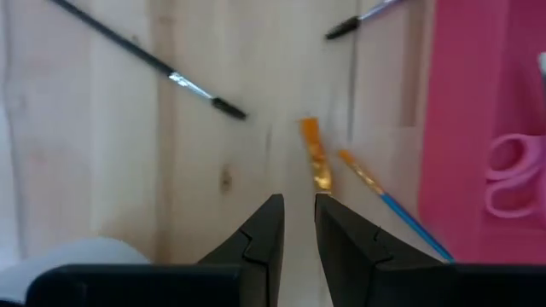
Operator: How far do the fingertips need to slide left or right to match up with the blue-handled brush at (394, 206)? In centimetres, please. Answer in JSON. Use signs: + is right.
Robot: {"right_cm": 7.0}
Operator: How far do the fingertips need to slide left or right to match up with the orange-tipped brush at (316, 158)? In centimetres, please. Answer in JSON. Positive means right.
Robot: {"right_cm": 1.6}
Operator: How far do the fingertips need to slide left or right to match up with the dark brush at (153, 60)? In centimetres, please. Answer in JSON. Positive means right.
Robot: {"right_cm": -8.8}
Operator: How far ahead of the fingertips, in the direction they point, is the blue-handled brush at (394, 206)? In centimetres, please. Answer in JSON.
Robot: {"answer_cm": 6.8}
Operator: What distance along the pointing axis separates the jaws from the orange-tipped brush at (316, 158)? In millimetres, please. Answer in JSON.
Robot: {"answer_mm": 75}
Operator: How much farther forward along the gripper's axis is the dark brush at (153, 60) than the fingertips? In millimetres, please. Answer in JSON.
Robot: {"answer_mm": 89}
